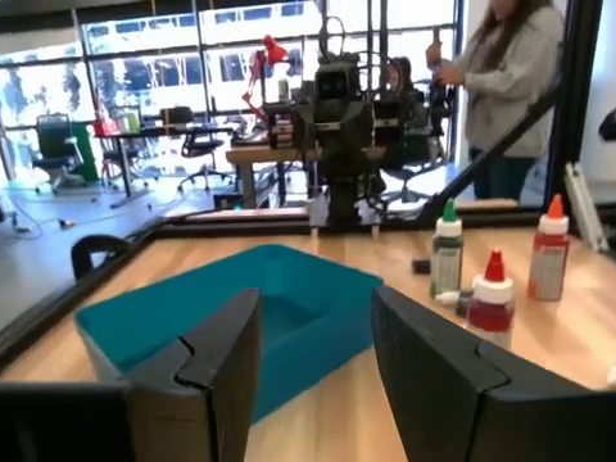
Going straight from the surface at (19,69) to the surface at (431,389) covers 5320 millimetres.
The surface at (148,153) has a depth from the camera of 4488 millimetres.
In this image, the depth of the surface at (510,307) is roughly 333 millimetres.
